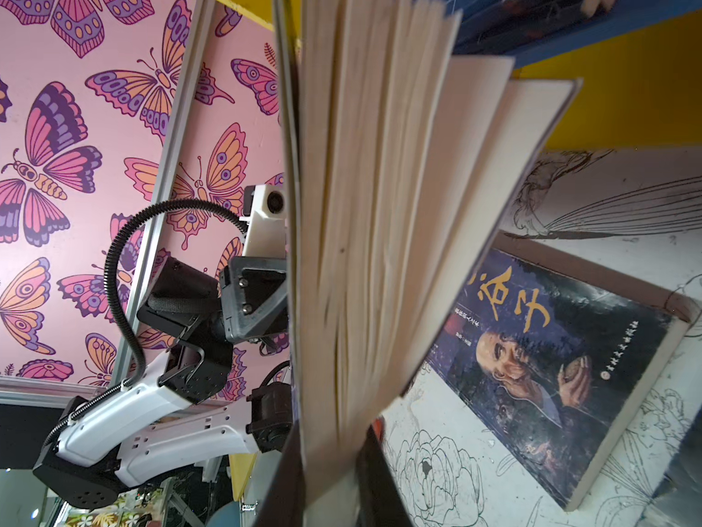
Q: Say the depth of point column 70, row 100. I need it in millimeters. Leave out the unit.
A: 517
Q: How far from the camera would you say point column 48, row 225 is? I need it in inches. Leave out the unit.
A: 22.0
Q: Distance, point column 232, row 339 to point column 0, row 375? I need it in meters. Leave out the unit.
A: 0.754
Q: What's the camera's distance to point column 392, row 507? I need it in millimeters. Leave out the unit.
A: 62
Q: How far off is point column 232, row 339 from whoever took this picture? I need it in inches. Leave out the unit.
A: 9.9
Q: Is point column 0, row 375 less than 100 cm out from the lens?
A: Yes
